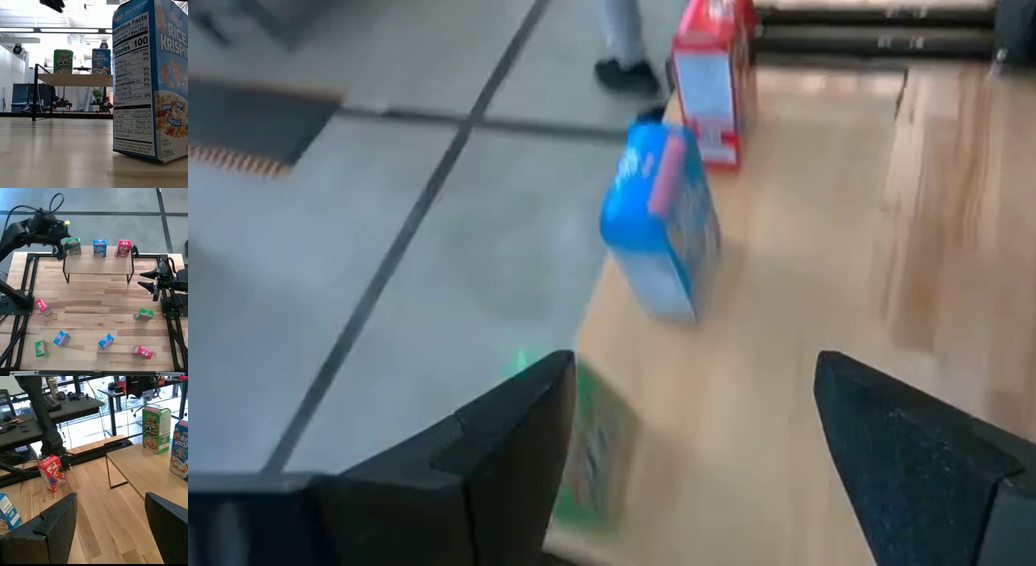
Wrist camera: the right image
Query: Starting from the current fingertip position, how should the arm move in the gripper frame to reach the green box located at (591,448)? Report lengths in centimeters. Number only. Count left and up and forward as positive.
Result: 4.4, -11.2, 12.1
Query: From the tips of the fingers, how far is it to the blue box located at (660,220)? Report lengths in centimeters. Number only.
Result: 16.6
